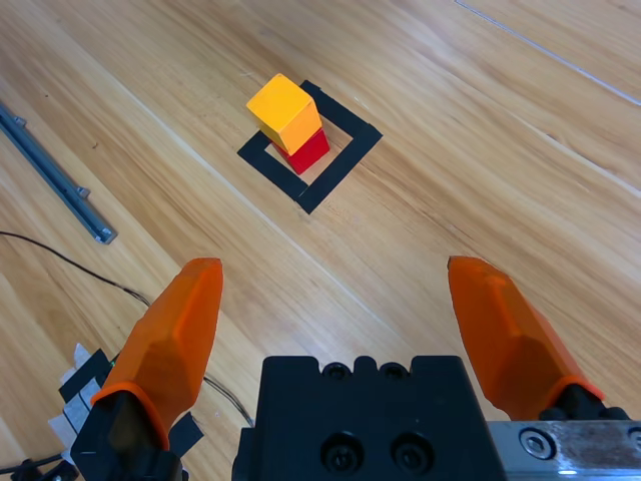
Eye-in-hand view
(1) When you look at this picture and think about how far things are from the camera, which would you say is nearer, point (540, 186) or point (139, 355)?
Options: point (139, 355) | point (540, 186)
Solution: point (139, 355)
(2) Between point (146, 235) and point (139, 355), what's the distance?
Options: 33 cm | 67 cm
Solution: 33 cm
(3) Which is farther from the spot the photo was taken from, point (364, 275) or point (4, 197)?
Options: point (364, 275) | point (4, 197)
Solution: point (4, 197)
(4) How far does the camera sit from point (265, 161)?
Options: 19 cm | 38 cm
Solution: 38 cm
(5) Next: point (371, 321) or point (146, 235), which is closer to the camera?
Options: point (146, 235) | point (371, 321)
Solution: point (371, 321)
